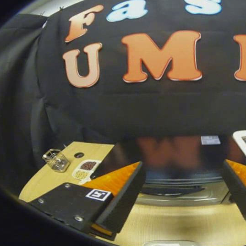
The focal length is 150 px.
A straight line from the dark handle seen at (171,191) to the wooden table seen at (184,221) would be 14.5 centimeters long.
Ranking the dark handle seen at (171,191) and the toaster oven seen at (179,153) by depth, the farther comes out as the toaster oven.
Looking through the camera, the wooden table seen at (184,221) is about 30.3 centimeters away.
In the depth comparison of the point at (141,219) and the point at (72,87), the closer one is the point at (141,219).
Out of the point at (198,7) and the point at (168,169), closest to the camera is the point at (168,169).
